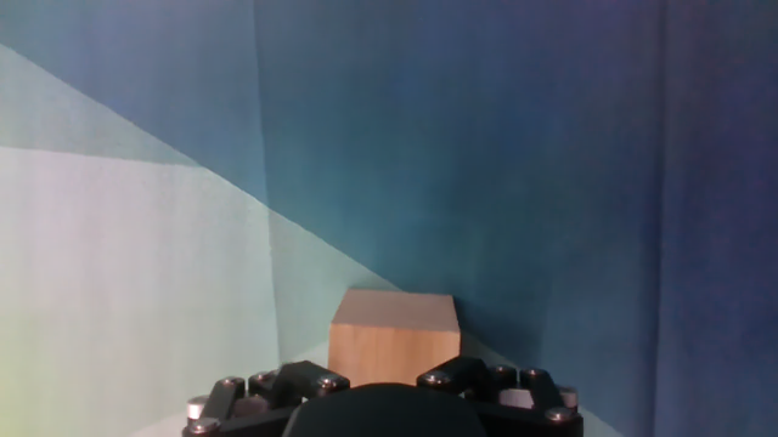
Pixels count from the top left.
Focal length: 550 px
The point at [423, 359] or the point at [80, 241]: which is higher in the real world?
The point at [423, 359]
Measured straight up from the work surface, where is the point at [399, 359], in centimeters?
5.7 centimeters
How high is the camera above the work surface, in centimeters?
28.8 centimeters
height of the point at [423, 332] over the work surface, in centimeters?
5.7 centimeters
